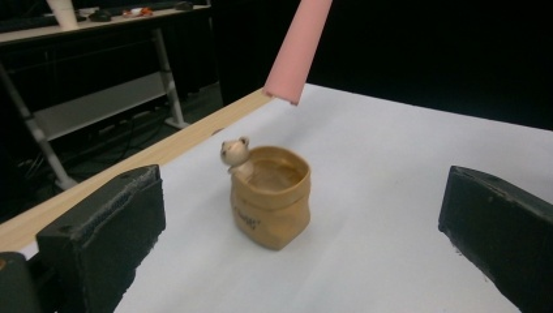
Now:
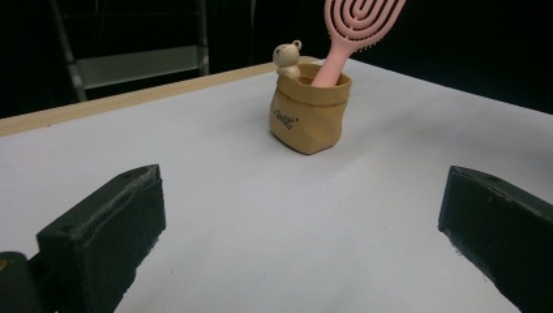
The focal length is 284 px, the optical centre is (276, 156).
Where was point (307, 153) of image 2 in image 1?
[276, 248]
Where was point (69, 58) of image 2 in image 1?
[25, 113]
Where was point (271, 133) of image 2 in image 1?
[237, 227]
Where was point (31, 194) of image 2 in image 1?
out of view
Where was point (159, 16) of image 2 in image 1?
[114, 50]
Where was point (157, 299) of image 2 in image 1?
out of view
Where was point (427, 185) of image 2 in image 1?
[407, 265]
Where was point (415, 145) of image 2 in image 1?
[390, 204]
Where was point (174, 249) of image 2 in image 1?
out of view
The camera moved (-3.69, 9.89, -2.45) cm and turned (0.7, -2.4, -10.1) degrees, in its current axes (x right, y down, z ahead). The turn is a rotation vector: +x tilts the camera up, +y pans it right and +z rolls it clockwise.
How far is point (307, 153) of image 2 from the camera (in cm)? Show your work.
In image 1: (276, 248)
Lens distortion: small
Corrected for the turn = (276, 248) rotated by (-0.7, 2.4, 10.1) degrees = (271, 251)
Disparity in y = 251 - 153 = 98 px
Pixels from centre = 251 - 156 = 95 px
Depth = (focal length · move down - pixels from centre · move ahead) / disparity = (284 · 9.89 - 95 · (-2.45)) / 98 = (2808.76 - (-232.75)) / 98 = 3041.51 / 98 = 31.0 cm
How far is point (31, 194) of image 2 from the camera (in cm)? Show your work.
In image 1: out of view, so can't triangulate
Depth ≈ 22.4 cm
